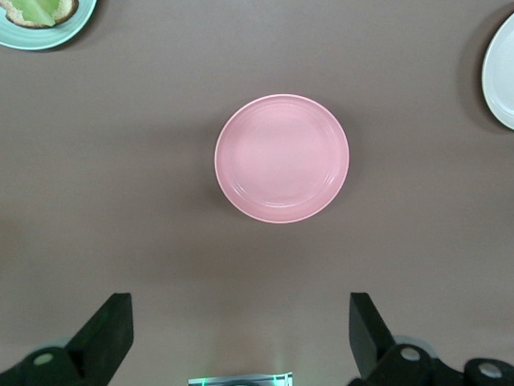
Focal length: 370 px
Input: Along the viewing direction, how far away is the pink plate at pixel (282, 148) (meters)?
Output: About 0.561 meters.
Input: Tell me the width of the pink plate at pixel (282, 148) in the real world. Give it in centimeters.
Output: 19.7 centimeters or so.
